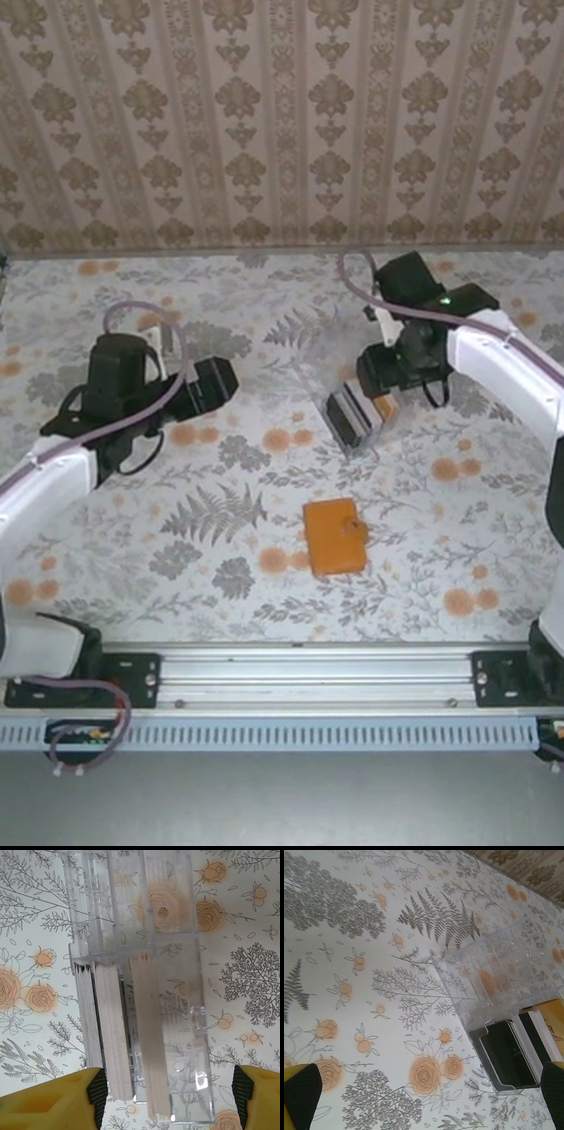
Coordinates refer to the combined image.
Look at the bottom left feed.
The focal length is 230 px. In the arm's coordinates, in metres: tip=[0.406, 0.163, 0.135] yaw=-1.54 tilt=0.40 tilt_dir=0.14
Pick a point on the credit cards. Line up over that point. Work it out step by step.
Credit cards: at (110, 1036)
Where the gripper would land: (174, 1024)
Offset right in the image ≈ -0.038 m
Offset up in the image ≈ 0.006 m, ignoring height (the point only appears below the landing spot because of the viewpoint)
Image right, in the arm's axes = (cos(yaw), sin(yaw)) = (cos(-1.54), sin(-1.54)) = (0.031, -1.000)
Image up, in the arm's axes = (-sin(yaw), cos(yaw)) = (1.000, 0.031)
Move = offset right * image right + offset up * image up = -0.038 * (0.031, -1.000) + 0.006 * (1.000, 0.031) = (0.005, 0.038) m
Target = tip + move = (0.406, 0.163) + (0.005, 0.038) = (0.411, 0.201) m
Distance to move = sqrt(0.005^2 + 0.038^2) = 0.038 m
Already lined up (within 0.02 m)? 0.038 >= 0.02, so no
